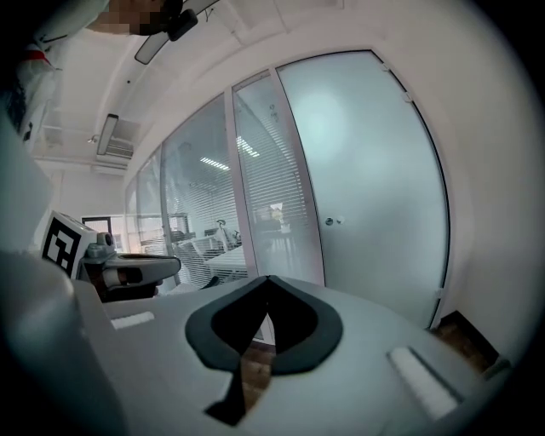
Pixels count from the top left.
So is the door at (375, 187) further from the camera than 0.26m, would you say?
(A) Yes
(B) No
A
